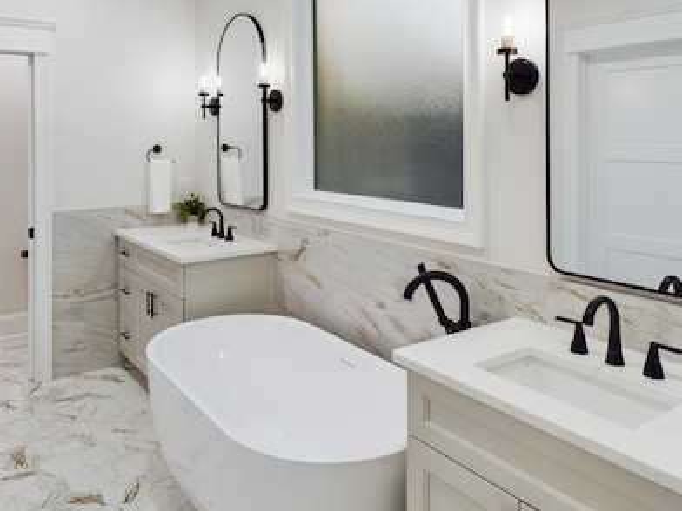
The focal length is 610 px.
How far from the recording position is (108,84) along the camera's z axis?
12.6 feet

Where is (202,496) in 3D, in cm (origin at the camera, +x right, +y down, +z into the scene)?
(-48, 83, 216)

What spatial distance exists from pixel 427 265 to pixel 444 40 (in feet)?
3.04

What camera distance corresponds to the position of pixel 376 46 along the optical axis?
2.85 m

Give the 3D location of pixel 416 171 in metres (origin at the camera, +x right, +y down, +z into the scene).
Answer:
(0.33, -0.38, 2.70)

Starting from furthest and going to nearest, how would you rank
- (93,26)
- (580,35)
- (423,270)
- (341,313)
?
(93,26), (341,313), (423,270), (580,35)

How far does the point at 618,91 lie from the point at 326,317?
176 centimetres

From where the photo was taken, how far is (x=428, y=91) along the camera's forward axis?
8.53 ft

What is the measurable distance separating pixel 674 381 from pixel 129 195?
3361 millimetres

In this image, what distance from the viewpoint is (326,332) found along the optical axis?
2890 millimetres

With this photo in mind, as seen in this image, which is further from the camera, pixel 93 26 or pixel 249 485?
pixel 93 26

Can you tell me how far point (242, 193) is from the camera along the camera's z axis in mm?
3732

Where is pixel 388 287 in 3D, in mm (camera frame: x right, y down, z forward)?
(206, 136, 2692)

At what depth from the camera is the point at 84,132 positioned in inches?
149

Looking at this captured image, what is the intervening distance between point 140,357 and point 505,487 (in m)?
2.78

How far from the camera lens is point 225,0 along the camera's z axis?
149 inches

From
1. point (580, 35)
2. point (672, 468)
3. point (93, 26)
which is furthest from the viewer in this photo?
point (93, 26)

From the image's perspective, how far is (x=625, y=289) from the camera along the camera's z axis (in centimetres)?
182

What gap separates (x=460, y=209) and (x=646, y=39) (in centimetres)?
95

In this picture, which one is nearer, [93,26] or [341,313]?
[341,313]

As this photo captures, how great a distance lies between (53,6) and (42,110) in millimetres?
646

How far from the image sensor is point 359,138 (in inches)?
118

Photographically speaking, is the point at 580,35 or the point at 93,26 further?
the point at 93,26
